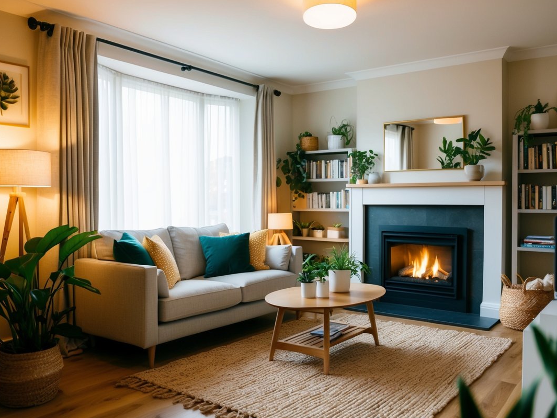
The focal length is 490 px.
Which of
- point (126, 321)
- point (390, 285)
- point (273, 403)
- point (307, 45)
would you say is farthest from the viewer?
point (390, 285)

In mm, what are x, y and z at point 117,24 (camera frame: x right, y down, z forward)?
(-1308, -1494, 3928)

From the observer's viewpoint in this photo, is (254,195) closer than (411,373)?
No

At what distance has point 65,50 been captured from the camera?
11.7 feet

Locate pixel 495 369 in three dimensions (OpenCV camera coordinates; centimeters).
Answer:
(138, 102, 314)

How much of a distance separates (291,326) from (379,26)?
2.60 m

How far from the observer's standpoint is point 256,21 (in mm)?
3815

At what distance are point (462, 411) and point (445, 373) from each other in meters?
2.77

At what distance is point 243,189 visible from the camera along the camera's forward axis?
5.80 meters

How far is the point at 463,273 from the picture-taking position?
15.7ft

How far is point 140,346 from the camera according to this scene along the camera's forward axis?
3.15m

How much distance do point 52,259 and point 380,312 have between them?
2.96m

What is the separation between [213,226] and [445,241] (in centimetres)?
232

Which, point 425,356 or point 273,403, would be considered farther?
point 425,356

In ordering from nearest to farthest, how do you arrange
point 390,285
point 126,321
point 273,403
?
point 273,403, point 126,321, point 390,285

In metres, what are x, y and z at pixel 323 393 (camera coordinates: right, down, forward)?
(0.25, 1.03, 2.73)

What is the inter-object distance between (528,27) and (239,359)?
3477mm

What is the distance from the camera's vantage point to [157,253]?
369cm

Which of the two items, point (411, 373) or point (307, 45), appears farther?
point (307, 45)

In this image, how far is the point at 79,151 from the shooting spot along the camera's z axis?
368 centimetres

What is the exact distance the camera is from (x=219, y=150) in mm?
5610

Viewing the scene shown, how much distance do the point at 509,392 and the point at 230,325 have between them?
235 cm

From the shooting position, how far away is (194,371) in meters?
3.09
